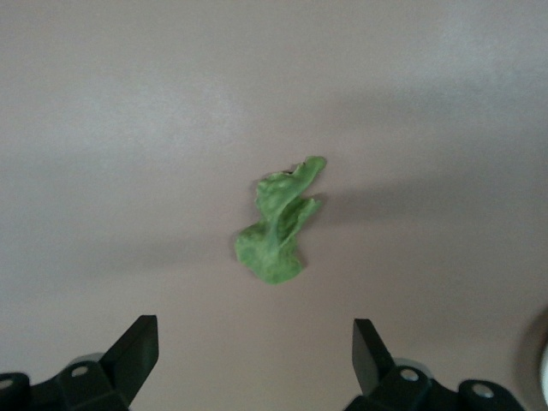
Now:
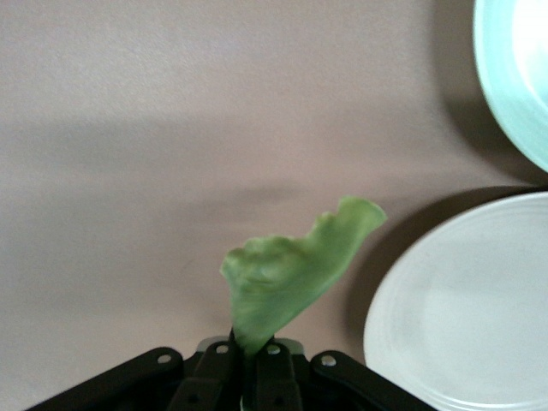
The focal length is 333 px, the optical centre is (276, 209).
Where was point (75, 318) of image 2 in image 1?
[323, 392]
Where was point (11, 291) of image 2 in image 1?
[277, 379]
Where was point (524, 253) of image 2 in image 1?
out of view
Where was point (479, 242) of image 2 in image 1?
out of view
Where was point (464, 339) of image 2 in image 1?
out of view
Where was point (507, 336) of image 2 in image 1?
out of view
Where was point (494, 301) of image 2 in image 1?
out of view
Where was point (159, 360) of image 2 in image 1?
on the gripper
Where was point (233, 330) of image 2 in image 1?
on the gripper
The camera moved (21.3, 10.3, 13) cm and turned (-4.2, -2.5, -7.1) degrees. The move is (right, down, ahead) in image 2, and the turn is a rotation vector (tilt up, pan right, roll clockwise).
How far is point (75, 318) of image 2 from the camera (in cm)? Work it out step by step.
Match in image 1: (323, 392)
Lens distortion: small
Corrected for the turn = (323, 392) rotated by (4.2, 2.5, 7.1) degrees = (315, 367)
Shift in x = 315 - 75 = 240 px
Pixels from centre = 315 - 276 = 39 px
Depth = (focal length * move right - pixels from centre * move ahead) / shift = (333 * 21.3 - 39 * 13) / 240 = (7092.9 - 507) / 240 = 6585.9 / 240 = 27.4 cm
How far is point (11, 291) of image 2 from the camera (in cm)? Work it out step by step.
Match in image 1: (277, 379)
Lens distortion: small
Corrected for the turn = (277, 379) rotated by (4.2, 2.5, 7.1) degrees = (272, 349)
Shift in x = 272 - 11 = 261 px
Pixels from centre = 272 - 276 = -4 px
Depth = (focal length * move right - pixels from centre * move ahead) / shift = (333 * 21.3 - (-4) * 13) / 261 = (7092.9 - (-52)) / 261 = 7144.9 / 261 = 27.4 cm
